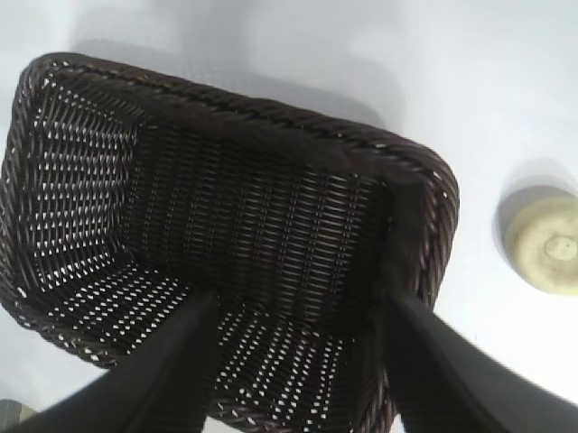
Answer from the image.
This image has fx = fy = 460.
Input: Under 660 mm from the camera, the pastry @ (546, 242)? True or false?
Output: true
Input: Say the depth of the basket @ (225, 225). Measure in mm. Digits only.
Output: 356
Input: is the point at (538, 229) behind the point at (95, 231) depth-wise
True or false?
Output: false
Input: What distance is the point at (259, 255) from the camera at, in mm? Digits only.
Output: 350
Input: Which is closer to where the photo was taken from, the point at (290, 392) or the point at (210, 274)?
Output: point at (290, 392)
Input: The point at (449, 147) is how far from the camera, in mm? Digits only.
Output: 322
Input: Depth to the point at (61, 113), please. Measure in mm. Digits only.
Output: 306
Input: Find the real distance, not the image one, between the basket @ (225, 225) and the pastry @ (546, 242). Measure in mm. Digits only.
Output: 218
